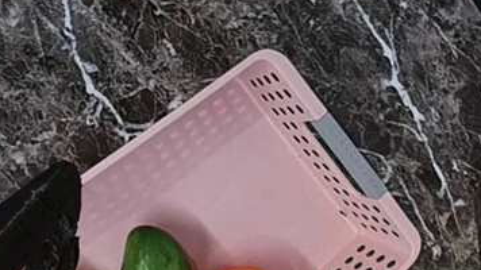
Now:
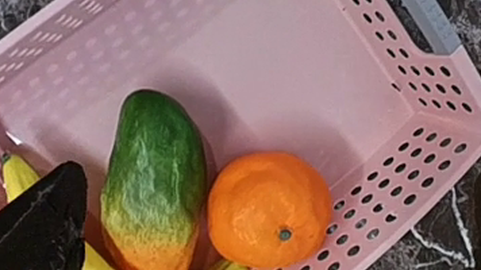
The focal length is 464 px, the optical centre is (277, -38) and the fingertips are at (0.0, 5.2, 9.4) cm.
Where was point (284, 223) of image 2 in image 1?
out of view
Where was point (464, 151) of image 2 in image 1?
[393, 267]
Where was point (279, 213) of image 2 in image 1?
out of view
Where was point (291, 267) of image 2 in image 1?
out of view
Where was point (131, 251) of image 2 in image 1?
out of view
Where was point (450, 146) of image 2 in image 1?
[384, 262]
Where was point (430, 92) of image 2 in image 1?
[368, 220]
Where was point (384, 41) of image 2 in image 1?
[330, 182]
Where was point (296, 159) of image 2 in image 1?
out of view
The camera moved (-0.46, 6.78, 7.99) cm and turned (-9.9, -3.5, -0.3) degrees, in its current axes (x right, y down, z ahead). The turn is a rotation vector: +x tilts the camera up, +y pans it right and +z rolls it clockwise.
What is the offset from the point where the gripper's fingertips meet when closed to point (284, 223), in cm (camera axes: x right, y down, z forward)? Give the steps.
In image 1: out of view, so can't triangulate
Depth by eye ≈ 21.9 cm
Right of the camera ≈ 0.4 cm
Down from the camera ≈ 13.8 cm
From the fingertips = (right, down, depth) − fingertips = (0.4, 13.8, 21.9) − (0.0, 5.2, 9.4) = (0.4, 8.6, 12.5) cm
Between the fingers? no
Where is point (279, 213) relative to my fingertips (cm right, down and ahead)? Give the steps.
In image 1: out of view, so can't triangulate
Depth by eye ≈ 22.1 cm
Right of the camera ≈ 0.1 cm
Down from the camera ≈ 13.3 cm
From the fingertips = (right, down, depth) − fingertips = (0.1, 13.3, 22.1) − (0.0, 5.2, 9.4) = (0.1, 8.1, 12.7) cm
Between the fingers? no
